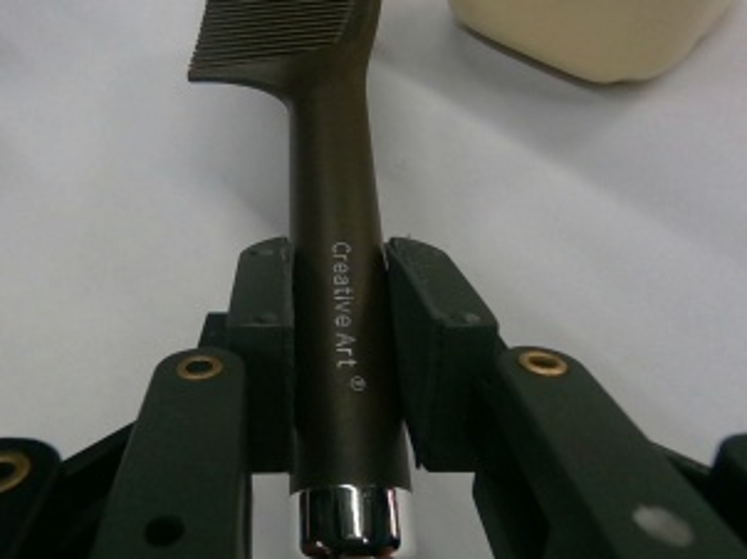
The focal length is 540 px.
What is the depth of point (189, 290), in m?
0.160
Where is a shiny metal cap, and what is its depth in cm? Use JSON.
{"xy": [354, 518], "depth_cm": 7.0}
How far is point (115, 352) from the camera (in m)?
0.153
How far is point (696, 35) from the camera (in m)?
0.159
